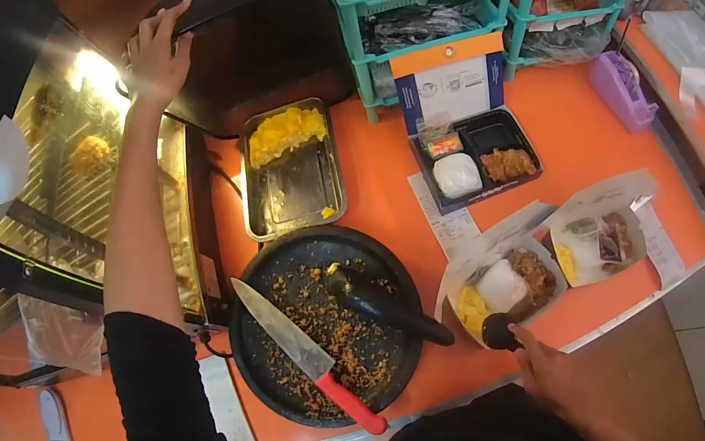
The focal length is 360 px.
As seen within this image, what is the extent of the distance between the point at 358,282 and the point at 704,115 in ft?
2.94

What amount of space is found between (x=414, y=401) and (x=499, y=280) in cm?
26.1

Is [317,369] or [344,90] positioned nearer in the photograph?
[317,369]

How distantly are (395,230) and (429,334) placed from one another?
0.691 feet

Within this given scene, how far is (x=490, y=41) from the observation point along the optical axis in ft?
1.93

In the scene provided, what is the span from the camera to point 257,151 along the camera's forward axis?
0.78 meters

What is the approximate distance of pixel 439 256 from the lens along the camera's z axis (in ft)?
2.09

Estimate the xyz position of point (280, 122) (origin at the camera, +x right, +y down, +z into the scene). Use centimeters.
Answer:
(-17.0, -22.1, 79.9)

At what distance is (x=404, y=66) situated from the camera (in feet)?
1.96

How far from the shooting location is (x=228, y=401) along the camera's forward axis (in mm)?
629

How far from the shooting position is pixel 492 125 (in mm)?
702

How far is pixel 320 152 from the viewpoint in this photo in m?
0.79

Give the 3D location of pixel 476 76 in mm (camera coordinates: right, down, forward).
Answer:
(231, -282, 632)

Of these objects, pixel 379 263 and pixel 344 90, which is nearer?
pixel 379 263

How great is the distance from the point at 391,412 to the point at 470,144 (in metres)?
0.54

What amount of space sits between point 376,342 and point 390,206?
10.33 inches

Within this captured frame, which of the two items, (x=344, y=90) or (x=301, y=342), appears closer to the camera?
(x=301, y=342)

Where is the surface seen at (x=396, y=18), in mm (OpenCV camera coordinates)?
(64, -362, 575)

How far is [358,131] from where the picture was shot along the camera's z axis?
31.52 inches

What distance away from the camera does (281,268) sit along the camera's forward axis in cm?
66.4

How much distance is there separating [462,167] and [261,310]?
45.6 cm
